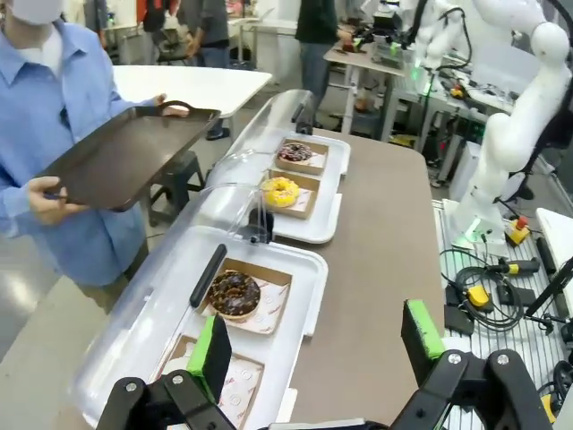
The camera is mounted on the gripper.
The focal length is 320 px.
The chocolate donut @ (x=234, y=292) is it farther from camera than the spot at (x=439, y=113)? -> no
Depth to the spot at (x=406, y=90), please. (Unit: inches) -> 83.6 inches
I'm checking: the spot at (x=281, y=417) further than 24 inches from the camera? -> no
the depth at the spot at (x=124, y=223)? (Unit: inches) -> 32.2 inches
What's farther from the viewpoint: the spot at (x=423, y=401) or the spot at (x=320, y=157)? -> the spot at (x=320, y=157)
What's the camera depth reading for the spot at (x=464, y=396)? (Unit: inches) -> 3.4 inches
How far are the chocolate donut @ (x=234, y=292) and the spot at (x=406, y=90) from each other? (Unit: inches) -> 84.0 inches
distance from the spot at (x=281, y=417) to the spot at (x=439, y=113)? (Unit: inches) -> 117.9 inches
